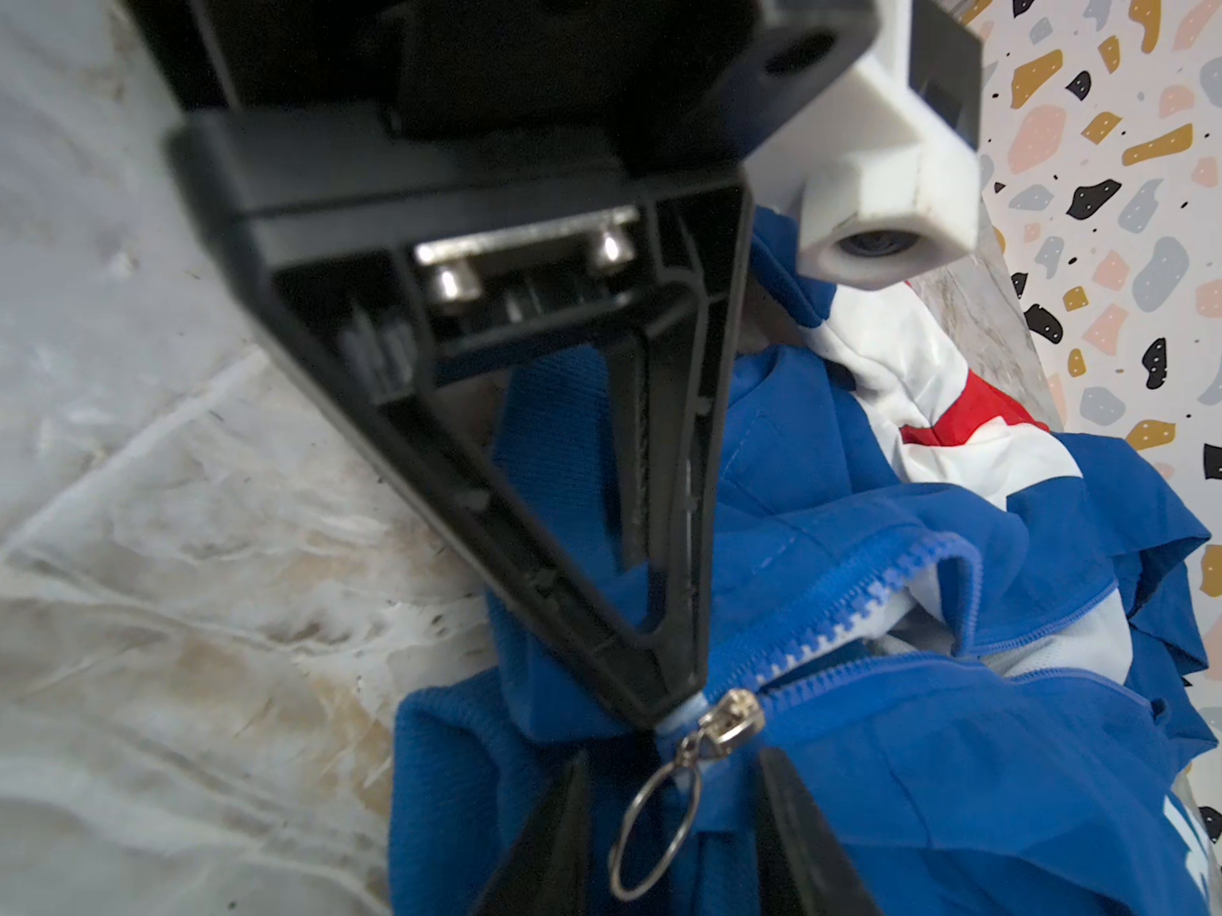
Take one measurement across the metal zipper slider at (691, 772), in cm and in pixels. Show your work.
Real size ~ 4.6 cm
Edges: (611, 891), (747, 690)
Apparent size = sqrt((747 - 611)**2 + (891 - 690)**2) = 243 px
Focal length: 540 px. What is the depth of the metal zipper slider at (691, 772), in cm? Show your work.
Depth = focal length * real size / apparent size = 540 * 4.6 / 243 = 10.2 cm
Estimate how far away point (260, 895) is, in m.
0.103
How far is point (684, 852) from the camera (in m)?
0.102
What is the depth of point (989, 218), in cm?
57.1
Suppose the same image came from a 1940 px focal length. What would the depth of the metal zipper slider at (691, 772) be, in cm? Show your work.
Depth = focal length * real size / apparent size = 1940 * 4.6 / 243 = 36.7 cm
